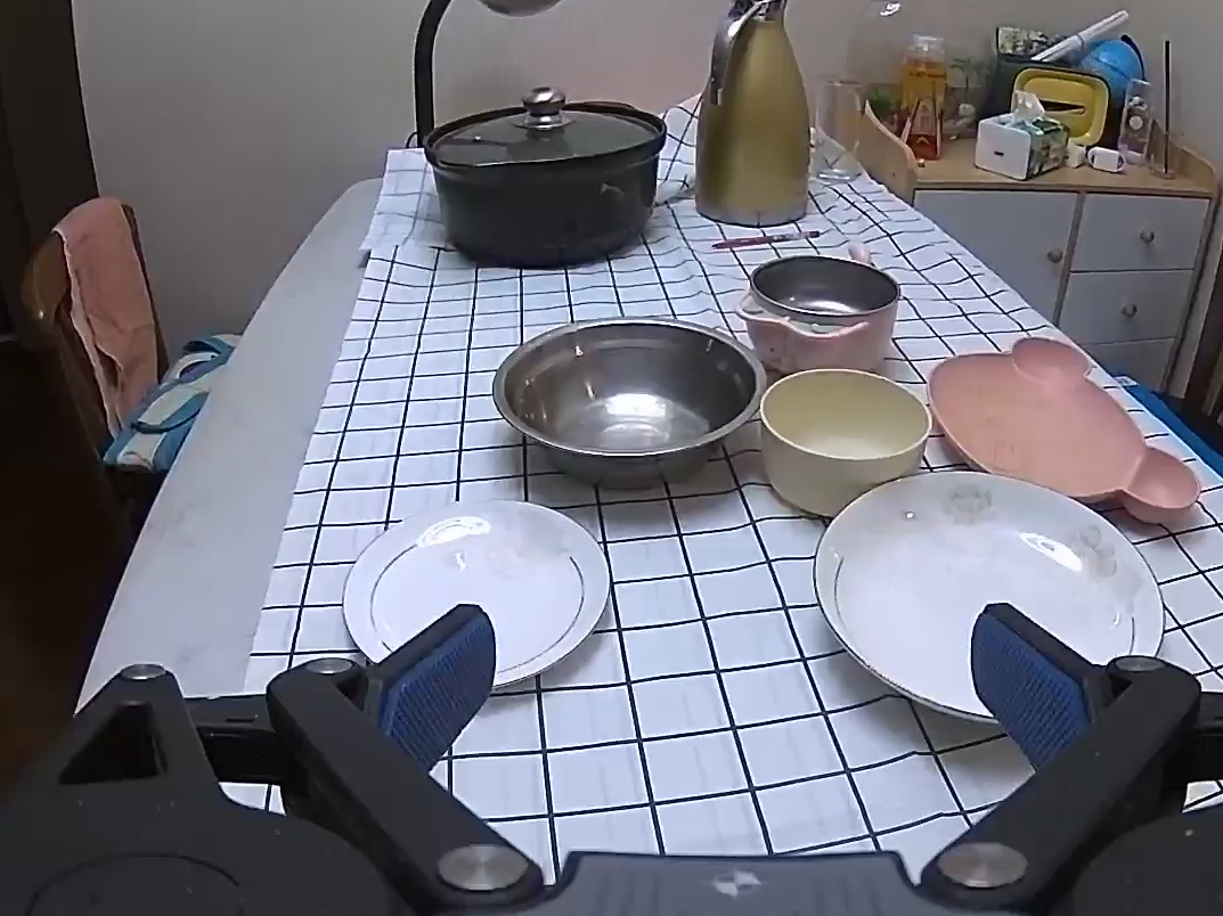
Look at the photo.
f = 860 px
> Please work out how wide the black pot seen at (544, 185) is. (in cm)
23.8 cm.
